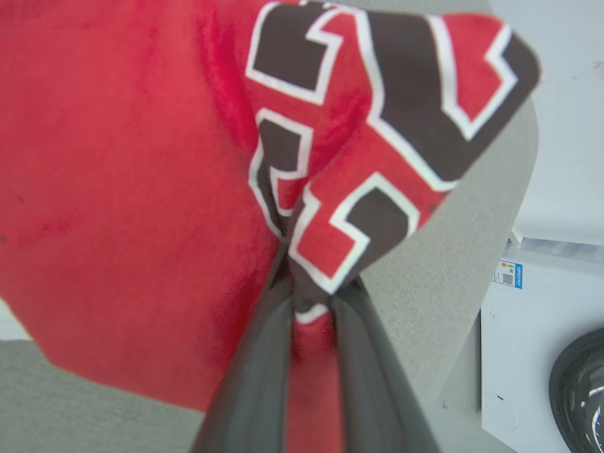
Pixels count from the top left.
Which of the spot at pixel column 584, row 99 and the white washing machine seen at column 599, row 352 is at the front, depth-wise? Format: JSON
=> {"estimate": "spot at pixel column 584, row 99"}
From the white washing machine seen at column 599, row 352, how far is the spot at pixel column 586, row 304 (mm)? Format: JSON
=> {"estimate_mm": 116}
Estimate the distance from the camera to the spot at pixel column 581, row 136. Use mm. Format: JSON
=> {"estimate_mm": 557}
